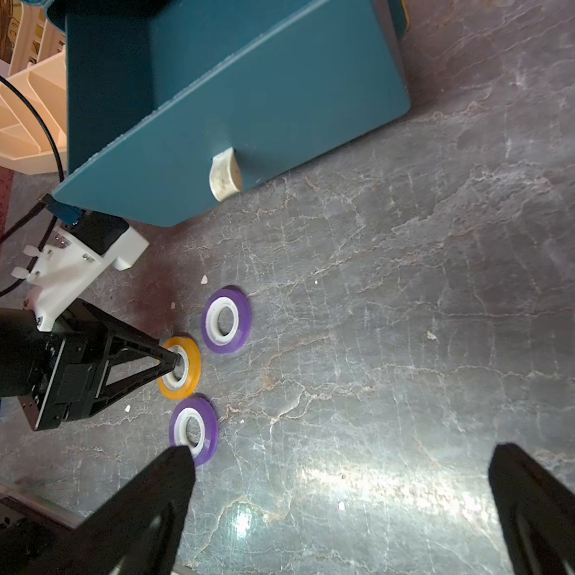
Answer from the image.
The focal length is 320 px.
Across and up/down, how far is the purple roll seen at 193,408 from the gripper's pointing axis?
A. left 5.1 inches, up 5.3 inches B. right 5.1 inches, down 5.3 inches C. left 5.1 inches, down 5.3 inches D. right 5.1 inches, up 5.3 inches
C
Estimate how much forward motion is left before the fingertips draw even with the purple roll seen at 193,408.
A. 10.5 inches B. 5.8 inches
B
